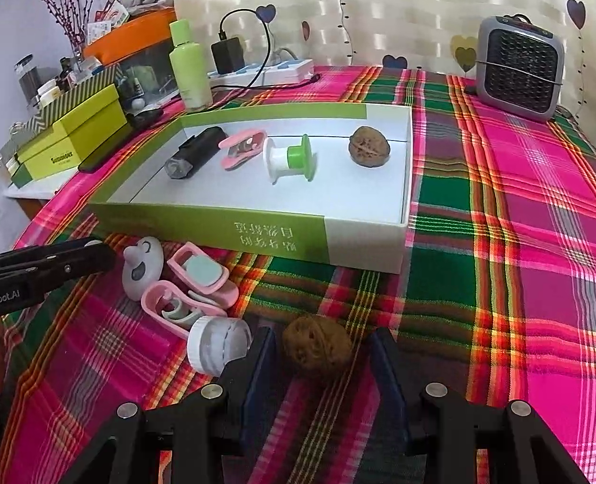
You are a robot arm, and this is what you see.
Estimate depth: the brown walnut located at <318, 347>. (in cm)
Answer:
10 cm
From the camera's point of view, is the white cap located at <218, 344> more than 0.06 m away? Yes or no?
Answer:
yes
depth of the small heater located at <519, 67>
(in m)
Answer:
0.23 m
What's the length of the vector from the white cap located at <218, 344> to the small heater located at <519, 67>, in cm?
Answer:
41 cm
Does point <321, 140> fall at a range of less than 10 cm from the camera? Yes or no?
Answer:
no
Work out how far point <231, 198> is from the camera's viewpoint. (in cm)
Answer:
22 cm
